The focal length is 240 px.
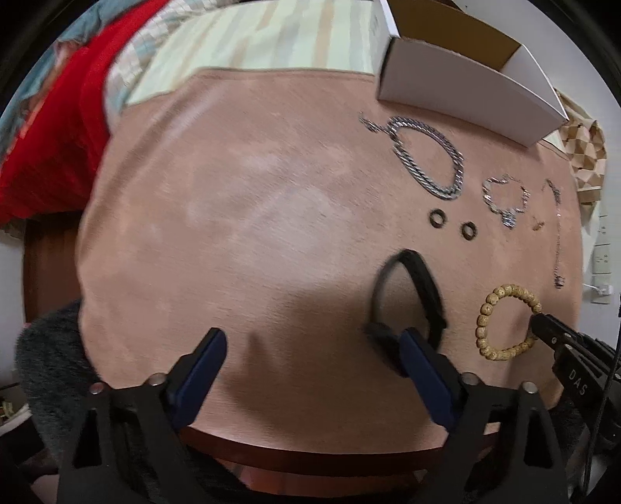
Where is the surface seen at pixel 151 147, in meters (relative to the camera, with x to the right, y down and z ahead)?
(-0.146, -0.106, 0.162)

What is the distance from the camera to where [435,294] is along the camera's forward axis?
0.472 feet

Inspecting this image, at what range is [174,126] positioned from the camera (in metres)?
0.16

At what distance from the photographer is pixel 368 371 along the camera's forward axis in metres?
0.15

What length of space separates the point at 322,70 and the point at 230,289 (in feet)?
0.67

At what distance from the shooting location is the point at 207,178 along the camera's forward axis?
161mm

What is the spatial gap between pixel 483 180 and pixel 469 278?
85mm

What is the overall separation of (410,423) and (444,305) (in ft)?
0.32

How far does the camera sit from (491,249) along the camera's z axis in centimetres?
15.0

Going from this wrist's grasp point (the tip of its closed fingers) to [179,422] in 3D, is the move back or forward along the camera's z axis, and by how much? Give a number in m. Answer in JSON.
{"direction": "back", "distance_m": 0.072}

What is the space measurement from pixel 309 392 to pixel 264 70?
0.28 metres

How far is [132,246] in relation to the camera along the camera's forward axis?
0.16 meters

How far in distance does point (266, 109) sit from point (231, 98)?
0.04 meters

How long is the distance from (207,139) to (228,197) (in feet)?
0.20

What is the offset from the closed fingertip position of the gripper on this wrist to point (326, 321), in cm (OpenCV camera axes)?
(1.0, 0.3, 2.2)

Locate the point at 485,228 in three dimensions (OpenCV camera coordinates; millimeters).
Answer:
(137, -28, 151)

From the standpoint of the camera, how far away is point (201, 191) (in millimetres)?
161

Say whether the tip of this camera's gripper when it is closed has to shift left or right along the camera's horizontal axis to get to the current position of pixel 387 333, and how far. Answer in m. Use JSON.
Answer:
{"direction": "right", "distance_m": 0.048}

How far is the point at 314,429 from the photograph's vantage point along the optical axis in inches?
5.78

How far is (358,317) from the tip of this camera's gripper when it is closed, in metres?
0.04

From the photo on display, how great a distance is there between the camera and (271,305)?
0.15 meters

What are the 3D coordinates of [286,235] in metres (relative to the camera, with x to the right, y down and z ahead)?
(-0.017, -0.019, 0.157)
